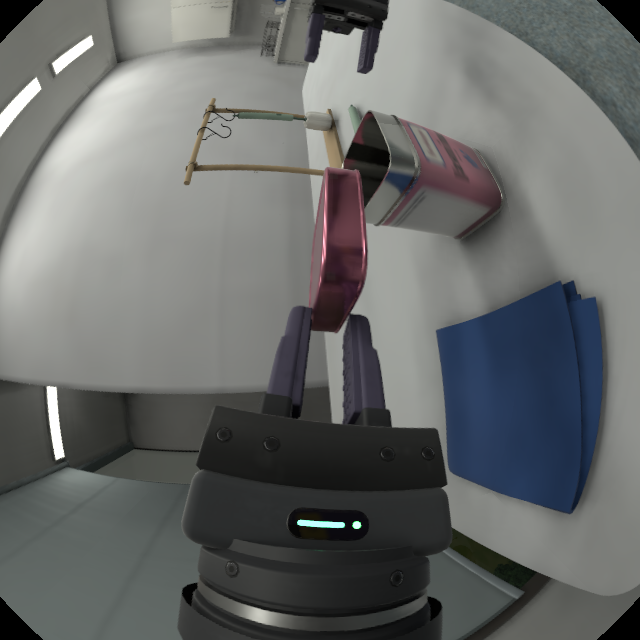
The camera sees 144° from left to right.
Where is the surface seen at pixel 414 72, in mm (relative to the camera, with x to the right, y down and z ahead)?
(129, -338, 213)

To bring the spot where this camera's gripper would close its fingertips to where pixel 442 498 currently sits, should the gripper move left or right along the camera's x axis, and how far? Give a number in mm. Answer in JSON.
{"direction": "right", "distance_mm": 29}

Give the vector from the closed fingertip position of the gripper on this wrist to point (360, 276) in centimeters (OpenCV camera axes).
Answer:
(1.1, -1.8, -3.3)

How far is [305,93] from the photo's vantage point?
878mm

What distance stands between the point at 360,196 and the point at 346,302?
5.0 centimetres

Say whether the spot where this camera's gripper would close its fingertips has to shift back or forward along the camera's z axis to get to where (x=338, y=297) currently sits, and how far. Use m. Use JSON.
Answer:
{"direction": "back", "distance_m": 0.023}

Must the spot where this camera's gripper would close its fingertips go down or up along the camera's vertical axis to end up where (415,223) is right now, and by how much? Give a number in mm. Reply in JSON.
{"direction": "up", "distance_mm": 79}

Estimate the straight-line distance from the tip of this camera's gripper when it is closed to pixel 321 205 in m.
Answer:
0.065

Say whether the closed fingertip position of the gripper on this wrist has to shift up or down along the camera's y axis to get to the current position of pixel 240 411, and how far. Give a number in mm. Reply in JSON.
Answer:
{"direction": "down", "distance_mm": 24}

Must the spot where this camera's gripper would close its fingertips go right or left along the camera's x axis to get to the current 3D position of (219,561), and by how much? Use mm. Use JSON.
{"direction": "left", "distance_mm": 25}

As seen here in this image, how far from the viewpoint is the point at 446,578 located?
436 mm

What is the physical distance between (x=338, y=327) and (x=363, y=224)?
6.0 centimetres

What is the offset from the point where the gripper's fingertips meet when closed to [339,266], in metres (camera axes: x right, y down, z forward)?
(0.003, -0.022, -0.035)

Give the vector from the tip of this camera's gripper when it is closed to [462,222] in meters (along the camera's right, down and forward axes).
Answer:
(0.117, -0.084, 0.052)

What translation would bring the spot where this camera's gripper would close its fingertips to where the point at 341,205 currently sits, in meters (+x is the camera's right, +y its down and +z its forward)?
(0.005, -0.051, -0.027)

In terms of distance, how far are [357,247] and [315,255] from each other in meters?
0.051

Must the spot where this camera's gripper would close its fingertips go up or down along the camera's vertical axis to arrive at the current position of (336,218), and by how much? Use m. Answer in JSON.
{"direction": "up", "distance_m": 0.044}

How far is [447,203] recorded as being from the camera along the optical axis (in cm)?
15.9

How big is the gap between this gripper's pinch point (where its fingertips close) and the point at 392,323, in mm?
243

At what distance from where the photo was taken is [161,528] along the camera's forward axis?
0.756 metres
